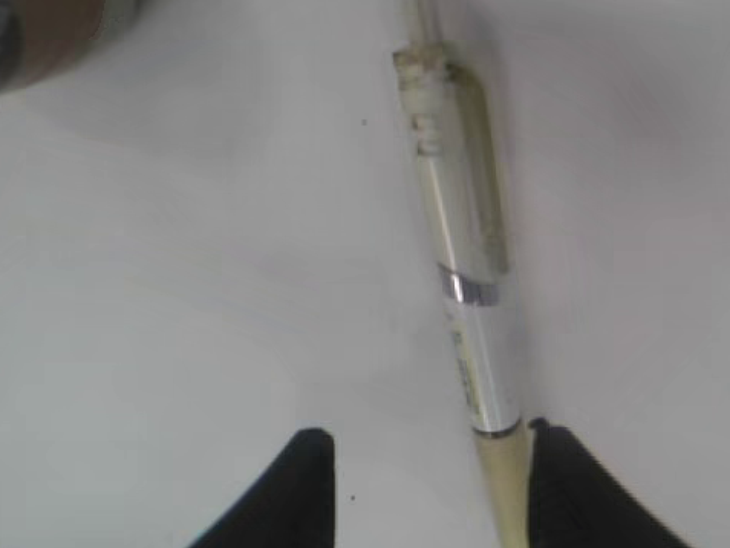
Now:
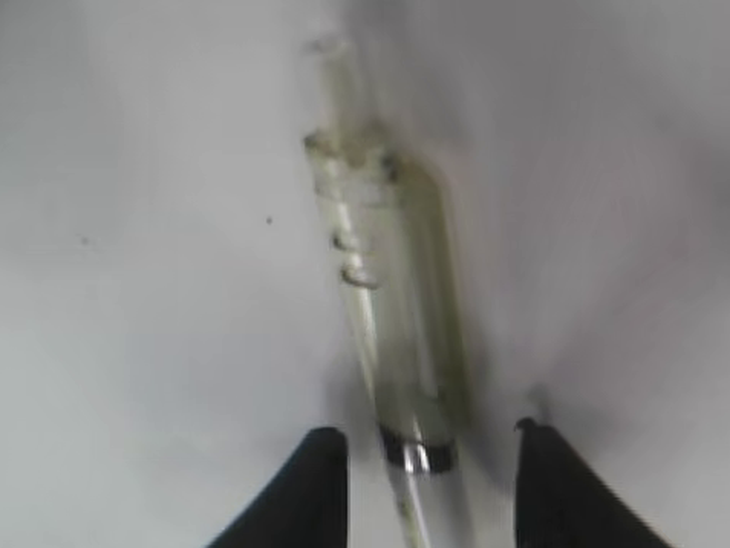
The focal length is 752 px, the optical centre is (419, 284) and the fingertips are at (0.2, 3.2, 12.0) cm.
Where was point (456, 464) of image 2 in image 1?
[497, 303]
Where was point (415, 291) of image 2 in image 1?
[468, 159]
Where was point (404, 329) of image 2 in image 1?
[460, 190]
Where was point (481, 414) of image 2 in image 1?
[514, 268]
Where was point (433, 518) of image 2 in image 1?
[481, 342]
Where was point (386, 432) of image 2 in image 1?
[443, 270]
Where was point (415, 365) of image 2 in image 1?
[467, 219]
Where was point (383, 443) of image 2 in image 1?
[440, 279]
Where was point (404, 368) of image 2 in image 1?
[460, 219]
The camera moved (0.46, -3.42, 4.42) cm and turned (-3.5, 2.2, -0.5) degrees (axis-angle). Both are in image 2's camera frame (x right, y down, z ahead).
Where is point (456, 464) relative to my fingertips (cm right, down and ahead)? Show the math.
Match in image 1: (497, 303)
Lens distortion: small
With the camera's turn undone = (497, 303) rotated by (3.5, -2.2, 0.5) degrees = (468, 258)
Shift in y = 258 - 464 = -206 px
Pixels from centre = 258 - 284 = -26 px
Depth = (focal length × move down - pixels from centre × move ahead) / shift = (752 × (-3.42) - (-26) × 4.42) / (-206) = (-2571.84 - (-114.92)) / (-206) = -2456.92 / (-206) = 11.9 cm
Right of the camera = (x - centre x) × depth / focal length = (456 - 419) × 11.9 / 752 = 0.6 cm
Down from the camera = (y - centre y) × depth / focal length = (464 - 284) × 11.9 / 752 = 2.8 cm
From the fingertips = (right, down, depth) - fingertips = (0.6, 2.8, 11.9) - (0.2, 3.2, 12.0) = (0.4, -0.4, -0.1) cm
Between the fingers? yes
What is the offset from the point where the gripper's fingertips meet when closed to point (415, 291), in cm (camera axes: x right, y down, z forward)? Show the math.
Match in image 1: (468, 159)
Lens distortion: small
With the camera's turn undone = (468, 159) rotated by (3.5, -2.2, 0.5) degrees = (441, 112)
Shift in y = 112 - 291 = -179 px
Pixels from centre = 112 - 284 = -172 px
Depth = (focal length × move down - pixels from centre × move ahead) / shift = (752 × (-3.42) - (-172) × 4.42) / (-179) = (-2571.84 - (-760.24)) / (-179) = -1811.6 / (-179) = 10.1 cm
Right of the camera = (x - centre x) × depth / focal length = (415 - 419) × 10.1 / 752 = -0.1 cm
Down from the camera = (y - centre y) × depth / focal length = (291 - 284) × 10.1 / 752 = 0.1 cm
From the fingertips = (right, down, depth) - fingertips = (-0.1, 0.1, 10.1) - (0.2, 3.2, 12.0) = (-0.3, -3.1, -1.9) cm
Between the fingers? no
